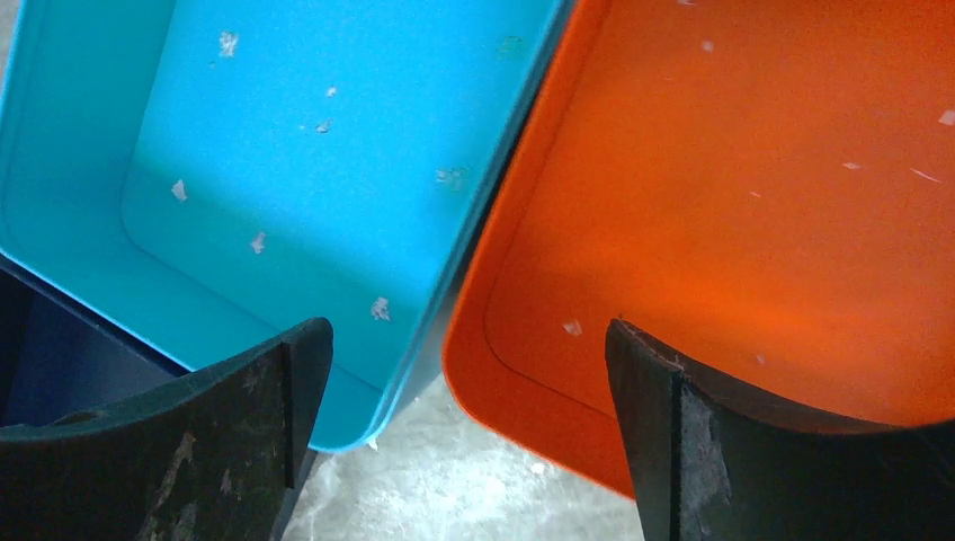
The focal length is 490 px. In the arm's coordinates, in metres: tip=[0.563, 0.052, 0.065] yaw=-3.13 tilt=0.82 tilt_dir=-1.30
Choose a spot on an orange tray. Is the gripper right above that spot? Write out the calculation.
Orange tray: pixel (724, 207)
Where the gripper would land: (504, 305)
Error right in the picture ~ 0.080 m
Error up in the picture ~ 0.038 m
Picture right, in the arm's axes = (cos(yaw), sin(yaw)) = (cos(-3.13), sin(-3.13)) = (-1.000, -0.012)
Picture up, in the arm's axes = (-sin(yaw), cos(yaw)) = (0.012, -1.000)
Move = error right * picture right + error up * picture up = 0.080 * (-1.000, -0.012) + 0.038 * (0.012, -1.000) = (-0.080, -0.039) m
New position = tip + move = (0.563, 0.052) + (-0.080, -0.039) = (0.483, 0.013) m
Distance to move = sqrt((-0.080)**2 + (-0.039)**2) = 0.089 m
Lined up (within 0.02 m)? 0.089 >= 0.02, so no
